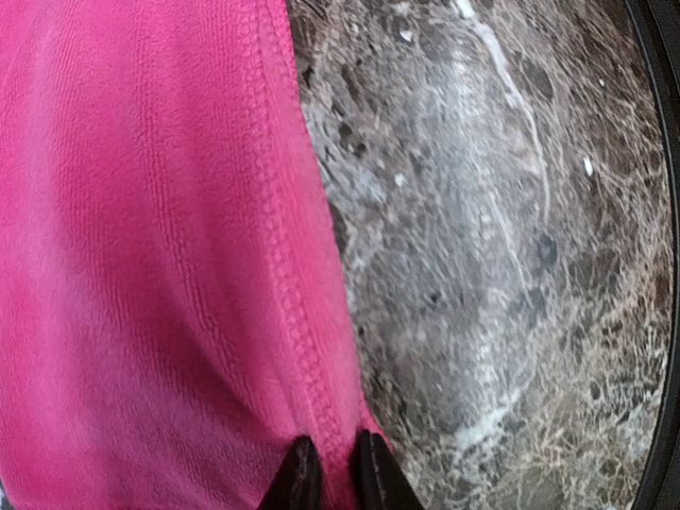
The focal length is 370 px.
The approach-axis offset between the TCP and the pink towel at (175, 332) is 1.6 cm.
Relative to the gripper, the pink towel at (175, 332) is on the left.
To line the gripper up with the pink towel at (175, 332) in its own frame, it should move 4.6 cm to the left and 2.9 cm up.
